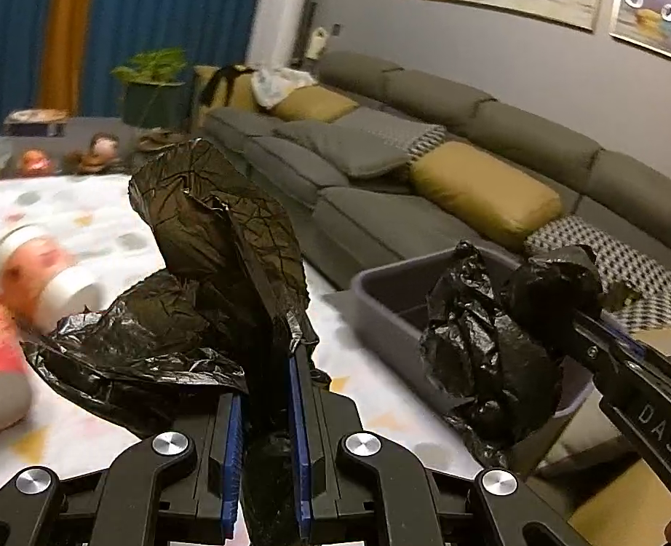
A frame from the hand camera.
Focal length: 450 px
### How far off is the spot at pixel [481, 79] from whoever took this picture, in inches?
The estimated depth of the spot at pixel [481, 79] from the camera is 83.9 inches.

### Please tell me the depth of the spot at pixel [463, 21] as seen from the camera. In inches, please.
Along the camera's viewing axis, the spot at pixel [463, 21] is 83.9 inches out.

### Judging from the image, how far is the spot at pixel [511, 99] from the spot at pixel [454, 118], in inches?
Straight-line distance, the spot at pixel [511, 99] to the spot at pixel [454, 118]: 13.1 inches.

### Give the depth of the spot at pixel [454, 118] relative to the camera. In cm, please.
The estimated depth of the spot at pixel [454, 118] from the camera is 206.4 centimetres.

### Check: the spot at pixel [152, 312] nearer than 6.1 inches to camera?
Yes.

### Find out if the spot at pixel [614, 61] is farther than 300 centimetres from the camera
No.

